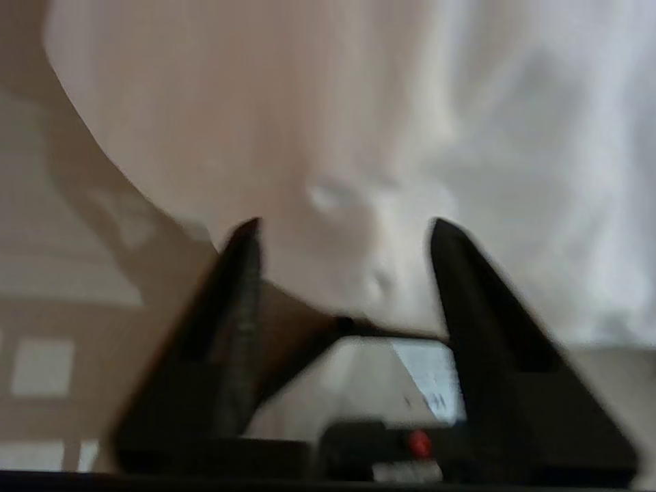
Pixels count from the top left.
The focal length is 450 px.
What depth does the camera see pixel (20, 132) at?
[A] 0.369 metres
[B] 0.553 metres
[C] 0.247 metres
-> B
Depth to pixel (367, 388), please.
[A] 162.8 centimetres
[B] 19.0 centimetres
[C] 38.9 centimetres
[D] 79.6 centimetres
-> D
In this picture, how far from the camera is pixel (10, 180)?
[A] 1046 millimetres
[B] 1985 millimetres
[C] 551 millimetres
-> C
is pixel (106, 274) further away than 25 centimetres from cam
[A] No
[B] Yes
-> B
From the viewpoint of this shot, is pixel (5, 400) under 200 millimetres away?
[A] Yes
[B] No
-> B
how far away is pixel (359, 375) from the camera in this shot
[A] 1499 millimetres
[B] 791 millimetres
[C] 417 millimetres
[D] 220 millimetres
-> B
